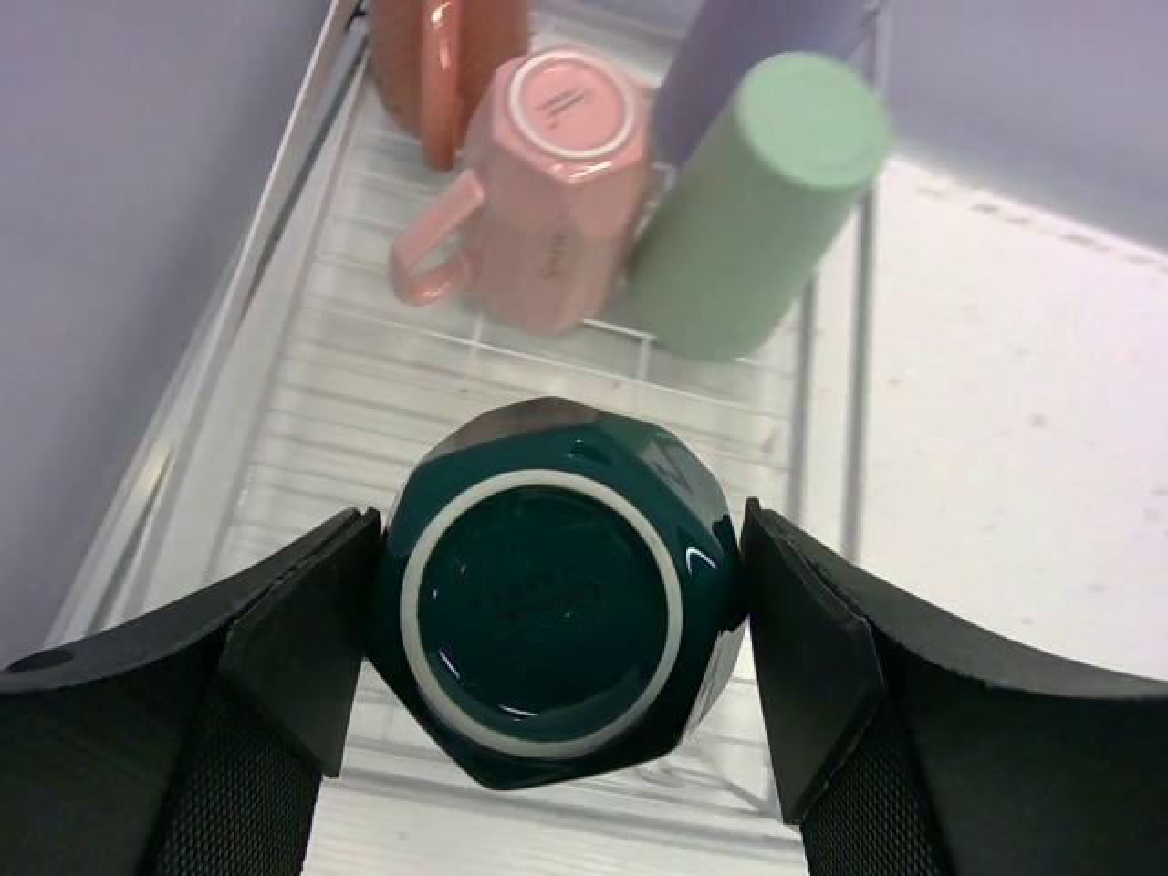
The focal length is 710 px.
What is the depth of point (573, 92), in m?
0.263
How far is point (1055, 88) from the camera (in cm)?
45.0
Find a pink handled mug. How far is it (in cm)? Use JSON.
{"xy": [550, 183], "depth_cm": 25.7}
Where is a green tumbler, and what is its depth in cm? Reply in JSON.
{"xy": [756, 210], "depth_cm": 26.7}
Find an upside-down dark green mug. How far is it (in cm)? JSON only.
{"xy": [550, 530], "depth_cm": 12.2}
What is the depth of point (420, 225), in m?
0.288
